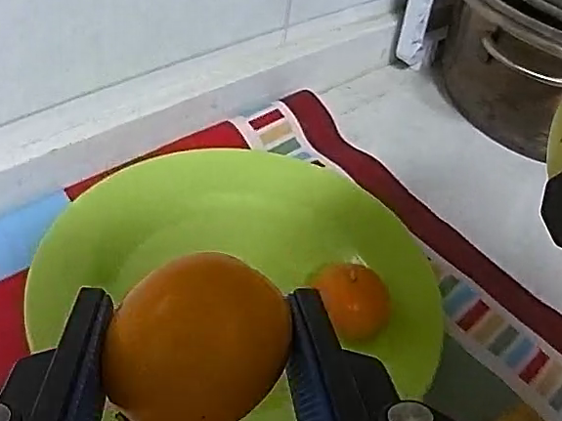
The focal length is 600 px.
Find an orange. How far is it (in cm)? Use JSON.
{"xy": [195, 350], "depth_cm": 9.7}
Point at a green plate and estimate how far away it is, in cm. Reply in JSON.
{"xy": [288, 218], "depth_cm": 36.2}
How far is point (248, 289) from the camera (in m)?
0.11
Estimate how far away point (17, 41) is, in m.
0.32
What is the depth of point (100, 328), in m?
0.10
